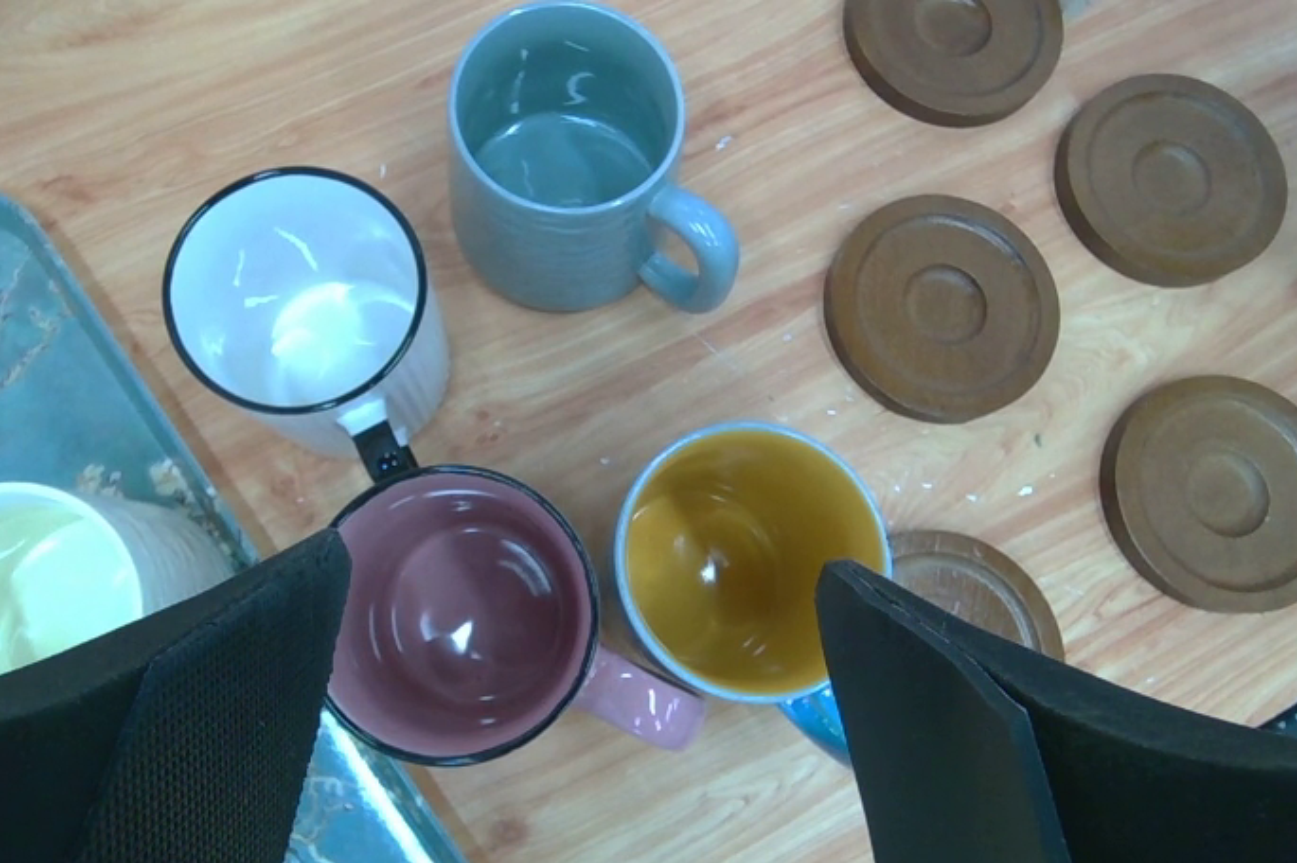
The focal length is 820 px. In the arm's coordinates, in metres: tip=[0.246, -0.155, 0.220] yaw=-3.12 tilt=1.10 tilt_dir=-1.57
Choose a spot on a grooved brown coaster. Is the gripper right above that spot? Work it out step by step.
Grooved brown coaster: at (1222, 474)
Where the gripper would land: (567, 602)
Offset right in the picture: about 0.304 m
Offset up in the picture: about 0.068 m
Picture right, in the arm's axes = (cos(yaw), sin(yaw)) = (cos(-3.12), sin(-3.12)) = (-1.000, -0.022)
Picture up, in the arm's axes = (-sin(yaw), cos(yaw)) = (0.022, -1.000)
Move = offset right * picture right + offset up * picture up = 0.304 * (-1.000, -0.022) + 0.068 * (0.022, -1.000) = (-0.303, -0.075) m
Goal = tip + move = (0.246, -0.155) + (-0.303, -0.075) = (-0.057, -0.230) m
Distance to move = sqrt((-0.303)^2 + (-0.075)^2) = 0.312 m
Lined up (within 0.02 m)? 0.312 >= 0.02, so no
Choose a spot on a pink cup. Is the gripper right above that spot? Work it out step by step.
Pink cup: at (470, 653)
Where the gripper would land: (567, 602)
Offset right in the picture: about -0.038 m
Offset up in the picture: about -0.016 m
Picture right, in the arm's axes = (cos(yaw), sin(yaw)) = (cos(-3.12), sin(-3.12)) = (-1.000, -0.022)
Picture up, in the arm's axes = (-sin(yaw), cos(yaw)) = (0.022, -1.000)
Move = offset right * picture right + offset up * picture up = -0.038 * (-1.000, -0.022) + (-0.016) * (0.022, -1.000) = (0.038, 0.017) m
Goal = tip + move = (0.246, -0.155) + (0.038, 0.017) = (0.284, -0.138) m
Distance to move = sqrt(0.038^2 + 0.017^2) = 0.042 m
Lined up (within 0.02 m)? 0.042 >= 0.02, so no
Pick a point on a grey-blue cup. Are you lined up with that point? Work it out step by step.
Grey-blue cup: at (565, 108)
Where the gripper would land: (567, 602)
Offset right in the picture: about -0.004 m
Offset up in the picture: about 0.230 m
Picture right, in the arm's axes = (cos(yaw), sin(yaw)) = (cos(-3.12), sin(-3.12)) = (-1.000, -0.022)
Picture up, in the arm's axes = (-sin(yaw), cos(yaw)) = (0.022, -1.000)
Move = offset right * picture right + offset up * picture up = -0.004 * (-1.000, -0.022) + 0.230 * (0.022, -1.000) = (0.009, -0.230) m
Goal = tip + move = (0.246, -0.155) + (0.009, -0.230) = (0.255, -0.385) m
Distance to move = sqrt(0.009^2 + (-0.230)^2) = 0.230 m
Lined up (within 0.02 m)? 0.230 >= 0.02, so no
